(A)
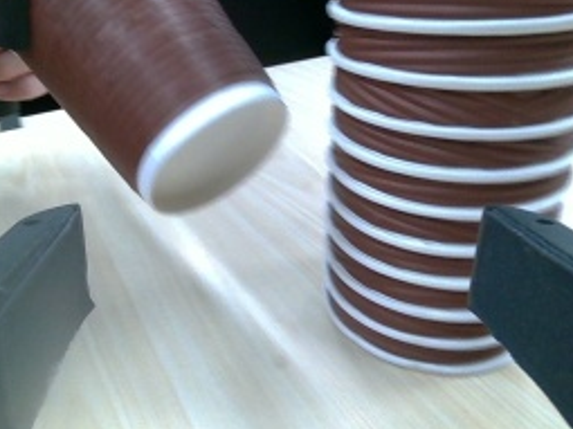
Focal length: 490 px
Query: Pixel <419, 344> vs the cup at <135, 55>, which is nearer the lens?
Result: the cup at <135, 55>
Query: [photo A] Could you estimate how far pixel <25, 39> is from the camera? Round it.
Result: 0.16 m
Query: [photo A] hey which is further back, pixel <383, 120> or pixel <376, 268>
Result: pixel <376, 268>
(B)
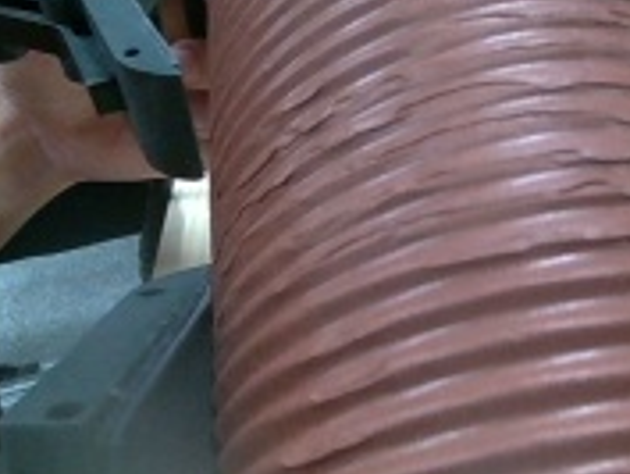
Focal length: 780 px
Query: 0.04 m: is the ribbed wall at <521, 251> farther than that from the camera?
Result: yep
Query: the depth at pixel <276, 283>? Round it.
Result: 0.07 m
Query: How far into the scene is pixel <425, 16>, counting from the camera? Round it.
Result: 0.07 m
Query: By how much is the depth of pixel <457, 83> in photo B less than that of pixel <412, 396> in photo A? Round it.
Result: 0.12 m
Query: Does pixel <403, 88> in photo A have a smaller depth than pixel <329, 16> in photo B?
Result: nope
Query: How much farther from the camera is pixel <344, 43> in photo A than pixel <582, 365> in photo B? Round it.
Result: 0.11 m
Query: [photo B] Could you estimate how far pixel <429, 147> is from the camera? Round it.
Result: 0.06 m
